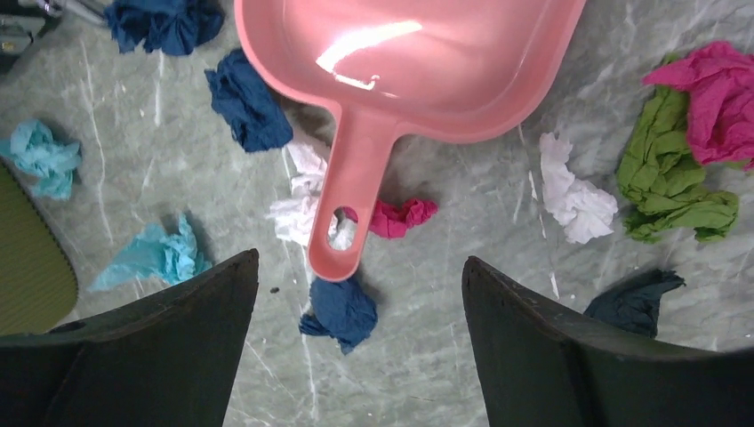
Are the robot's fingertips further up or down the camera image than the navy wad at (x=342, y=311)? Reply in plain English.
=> In the camera image, the robot's fingertips appear further up.
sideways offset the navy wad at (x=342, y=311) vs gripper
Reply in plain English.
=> About 1.4 cm left.
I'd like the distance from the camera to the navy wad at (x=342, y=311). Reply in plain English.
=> I'd say 23.4 cm.
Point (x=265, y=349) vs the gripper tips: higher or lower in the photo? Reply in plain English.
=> In the photo, point (x=265, y=349) appears lower than the gripper tips.
